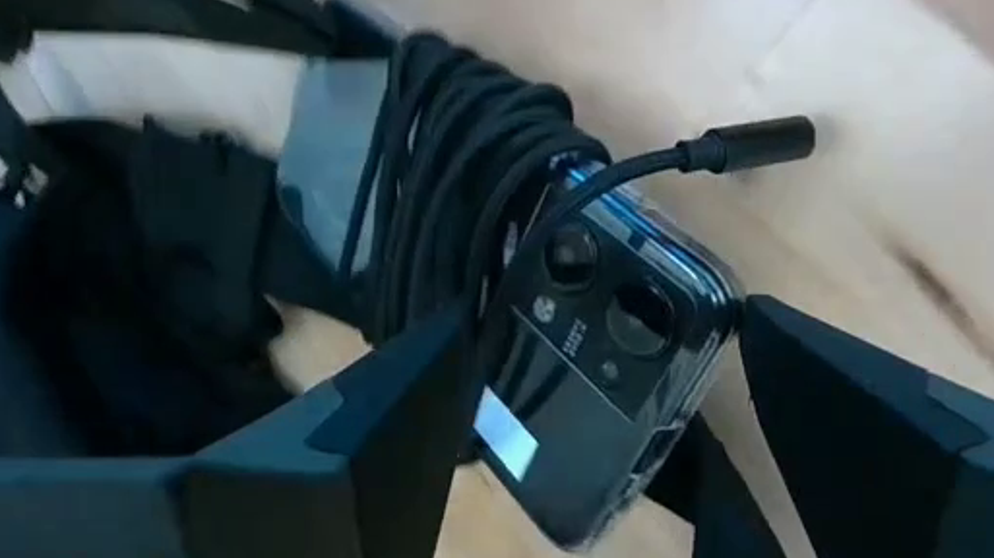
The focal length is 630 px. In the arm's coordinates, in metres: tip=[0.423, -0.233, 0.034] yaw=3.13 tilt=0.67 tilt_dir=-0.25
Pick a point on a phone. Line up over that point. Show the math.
Phone: at (609, 343)
Spot straight below the gripper: (628, 318)
Error right in the picture: about -0.003 m
Error up in the picture: about -0.005 m
Picture right, in the arm's axes = (cos(yaw), sin(yaw)) = (cos(3.13), sin(3.13)) = (-1.000, 0.012)
Picture up, in the arm's axes = (-sin(yaw), cos(yaw)) = (-0.012, -1.000)
Move = error right * picture right + error up * picture up = -0.003 * (-1.000, 0.012) + (-0.005) * (-0.012, -1.000) = (0.003, 0.005) m
New position = tip + move = (0.423, -0.233) + (0.003, 0.005) = (0.426, -0.228) m
Distance to move = sqrt(0.003^2 + 0.005^2) = 0.006 m
Lined up before the move (within 0.02 m)? 0.006 < 0.02, so yes
